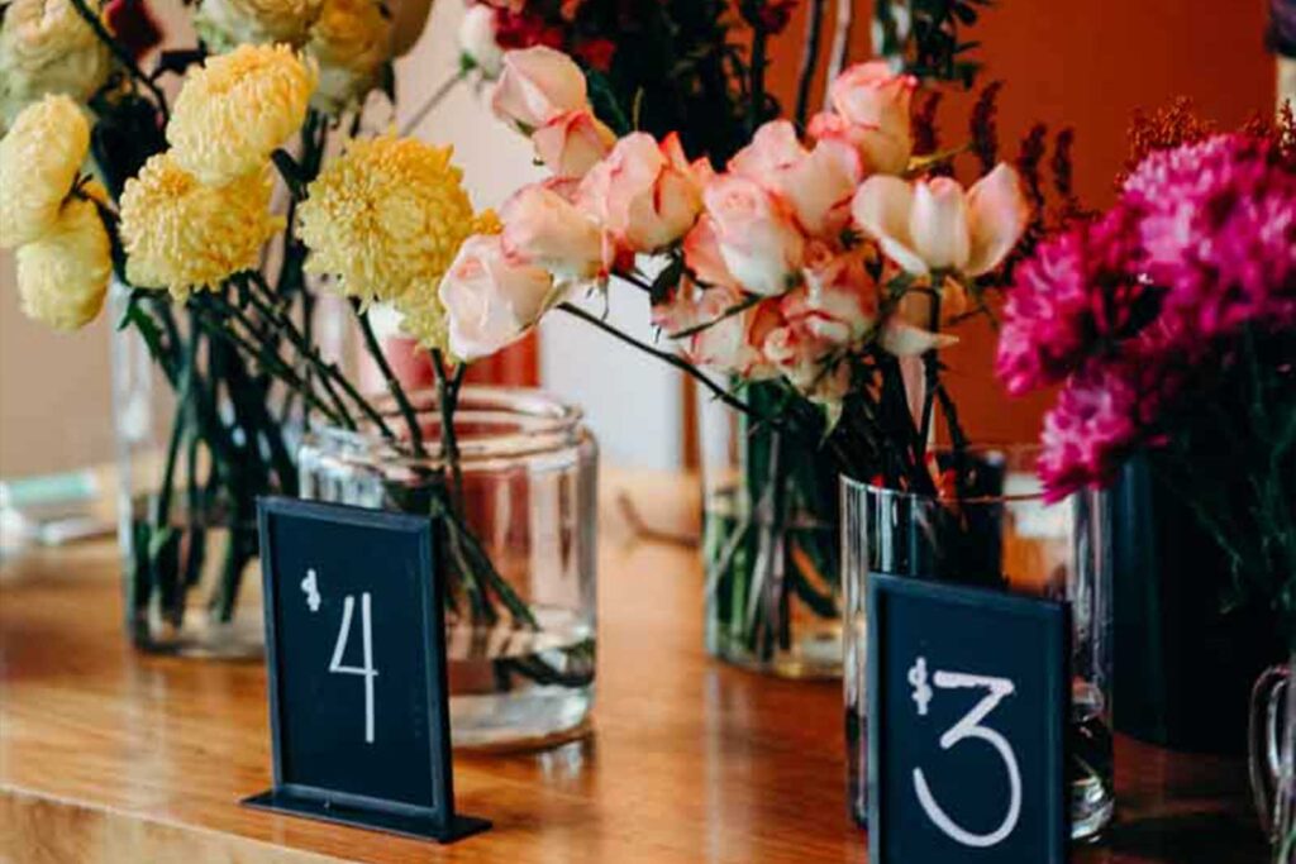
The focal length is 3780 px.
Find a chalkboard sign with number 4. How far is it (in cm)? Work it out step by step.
Location: (358, 669)
Edge pixels: (329, 504), (386, 830)
Size in the image = √((386 - 329)² + (830 - 504)²) = 331 px
True size ≈ 18.4 cm
Distance from the camera = focal length × true size / size in the image = 3780 × 18.4 / 331 = 210.1 cm
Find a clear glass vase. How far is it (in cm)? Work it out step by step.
Location: (992, 561)
Edge pixels: (849, 480), (1114, 806)
Size in the image = √((1114 - 849)² + (806 - 480)²) = 420 px
True size ≈ 22.4 cm
Distance from the camera = focal length × true size / size in the image = 3780 × 22.4 / 420 = 201.6 cm
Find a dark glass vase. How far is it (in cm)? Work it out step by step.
Location: (1178, 626)
Edge pixels: (1139, 461), (1209, 750)
Size in the image = √((1209 - 1139)² + (750 - 461)²) = 297 px
True size ≈ 17.0 cm
Distance from the camera = focal length × true size / size in the image = 3780 × 17.0 / 297 = 216.4 cm
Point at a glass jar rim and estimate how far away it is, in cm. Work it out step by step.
Location: (472, 424)
Edge pixels: (306, 437), (584, 416)
Size in the image = √((584 - 306)² + (437 - 416)²) = 279 px
True size ≈ 17.2 cm
Distance from the camera = focal length × true size / size in the image = 3780 × 17.2 / 279 = 233.0 cm
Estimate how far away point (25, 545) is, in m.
2.861
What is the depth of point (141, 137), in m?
2.414
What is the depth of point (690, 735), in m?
2.258
